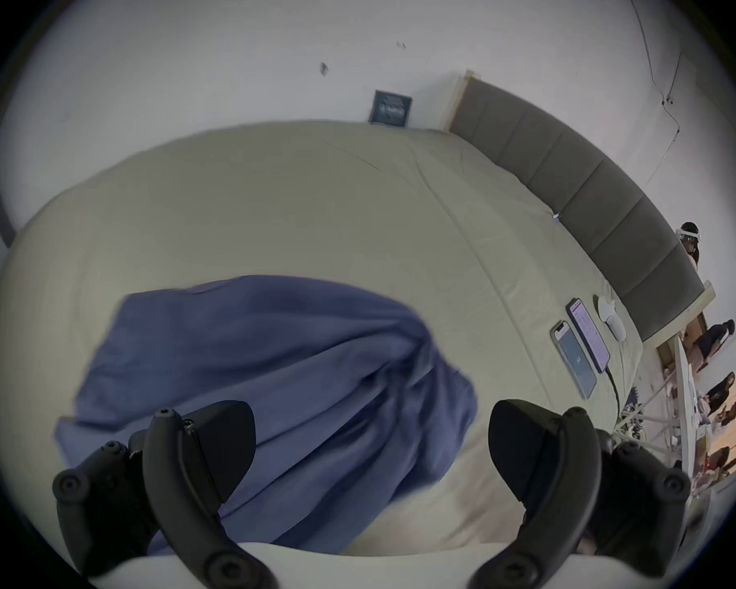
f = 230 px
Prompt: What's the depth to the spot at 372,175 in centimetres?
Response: 48.5 cm

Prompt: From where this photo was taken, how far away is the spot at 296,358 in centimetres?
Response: 22.7 cm

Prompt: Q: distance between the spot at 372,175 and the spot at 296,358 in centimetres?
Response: 43.5 cm

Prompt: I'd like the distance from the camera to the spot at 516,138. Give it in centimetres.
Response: 63.0 cm

